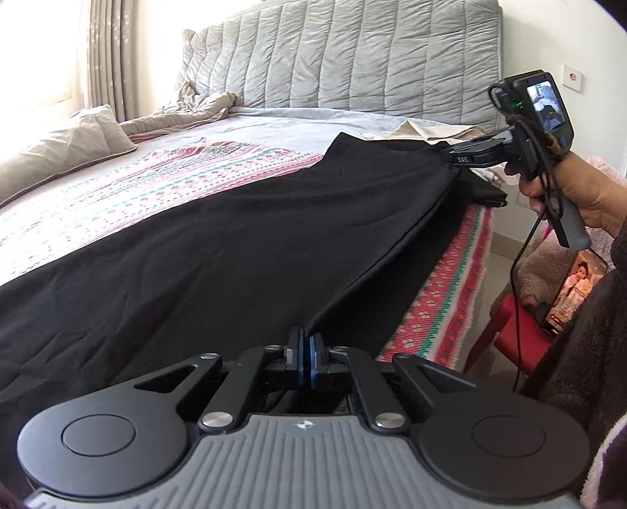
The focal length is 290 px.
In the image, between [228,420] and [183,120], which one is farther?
[183,120]

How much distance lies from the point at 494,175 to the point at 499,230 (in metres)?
0.65

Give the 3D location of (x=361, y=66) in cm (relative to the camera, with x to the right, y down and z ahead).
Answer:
(20.9, -76.0, 89.5)

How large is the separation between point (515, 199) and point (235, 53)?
1.49 metres

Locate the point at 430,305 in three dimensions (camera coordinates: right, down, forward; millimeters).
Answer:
(89, 26, 195)

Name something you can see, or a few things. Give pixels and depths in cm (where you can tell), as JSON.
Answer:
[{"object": "bed", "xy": [129, 188], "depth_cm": 43.9}, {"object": "black pants", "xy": [219, 243]}]

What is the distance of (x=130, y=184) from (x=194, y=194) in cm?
19.6

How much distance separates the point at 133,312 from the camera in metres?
0.17

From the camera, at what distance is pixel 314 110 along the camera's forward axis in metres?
1.04

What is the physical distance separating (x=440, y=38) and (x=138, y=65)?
247.4 cm

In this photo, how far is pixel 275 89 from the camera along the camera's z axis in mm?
1122

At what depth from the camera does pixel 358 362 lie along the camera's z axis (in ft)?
0.30

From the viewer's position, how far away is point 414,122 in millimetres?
846

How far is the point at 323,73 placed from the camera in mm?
982

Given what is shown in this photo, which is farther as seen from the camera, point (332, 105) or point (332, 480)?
point (332, 105)

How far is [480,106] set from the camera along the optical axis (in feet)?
2.34

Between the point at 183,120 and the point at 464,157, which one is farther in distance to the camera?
the point at 183,120

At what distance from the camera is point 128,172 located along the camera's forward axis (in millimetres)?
537
